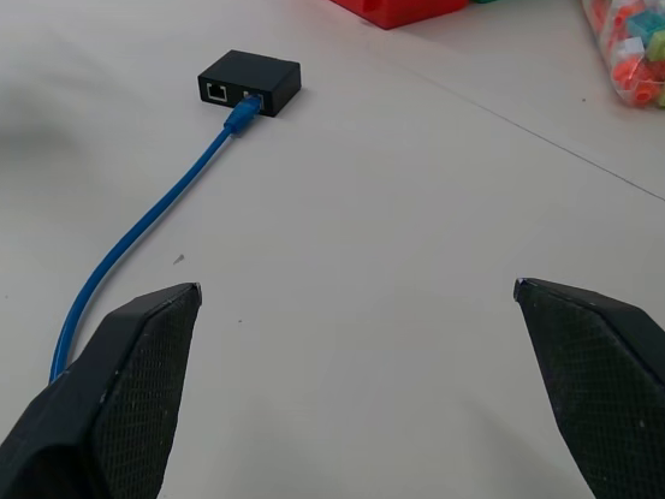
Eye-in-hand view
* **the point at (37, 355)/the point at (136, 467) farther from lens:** point at (37, 355)
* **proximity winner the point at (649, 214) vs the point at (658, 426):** point at (658, 426)
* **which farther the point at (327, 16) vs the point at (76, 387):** point at (327, 16)
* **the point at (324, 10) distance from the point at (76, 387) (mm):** 452
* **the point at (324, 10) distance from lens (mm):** 441
